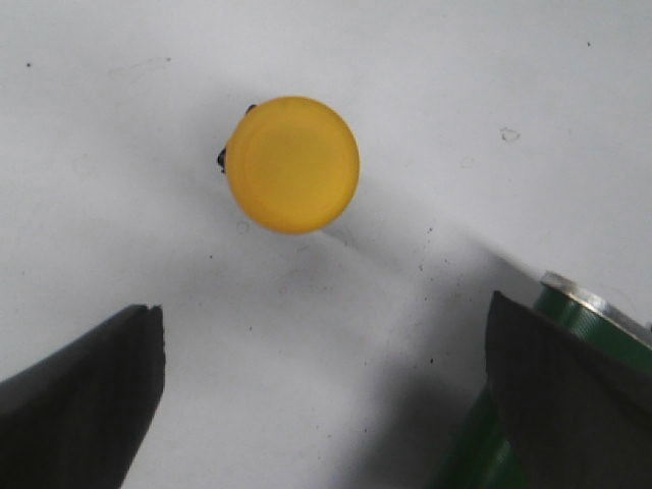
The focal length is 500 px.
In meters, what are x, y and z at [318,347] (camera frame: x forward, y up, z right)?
(0.226, -0.057, -0.004)

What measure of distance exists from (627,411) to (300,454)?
18.8 cm

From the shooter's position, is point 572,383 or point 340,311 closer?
point 572,383

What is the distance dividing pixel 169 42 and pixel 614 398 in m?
0.194

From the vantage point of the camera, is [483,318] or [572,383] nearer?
[572,383]

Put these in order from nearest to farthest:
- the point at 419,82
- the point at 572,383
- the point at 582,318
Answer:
the point at 572,383 < the point at 582,318 < the point at 419,82

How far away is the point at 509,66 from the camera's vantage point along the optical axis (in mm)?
227

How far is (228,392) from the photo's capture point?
0.222 metres

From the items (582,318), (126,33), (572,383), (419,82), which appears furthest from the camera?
(419,82)

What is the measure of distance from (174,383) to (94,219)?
0.255 ft

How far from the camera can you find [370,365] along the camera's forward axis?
231 mm

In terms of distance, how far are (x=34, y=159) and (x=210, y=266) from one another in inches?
3.16

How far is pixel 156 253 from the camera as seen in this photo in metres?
0.210

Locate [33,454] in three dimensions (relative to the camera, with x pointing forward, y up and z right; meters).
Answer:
(0.064, -0.029, -0.037)

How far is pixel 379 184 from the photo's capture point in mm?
223

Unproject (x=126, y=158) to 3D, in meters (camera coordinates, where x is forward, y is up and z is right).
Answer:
(0.204, 0.026, -0.081)

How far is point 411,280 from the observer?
23.0cm

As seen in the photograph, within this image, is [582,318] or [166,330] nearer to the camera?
[582,318]

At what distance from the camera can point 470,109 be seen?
22.6cm

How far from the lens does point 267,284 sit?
219mm

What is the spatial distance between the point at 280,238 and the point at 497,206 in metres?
0.102

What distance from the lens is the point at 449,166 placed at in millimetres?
227

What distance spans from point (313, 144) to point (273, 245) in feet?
0.282
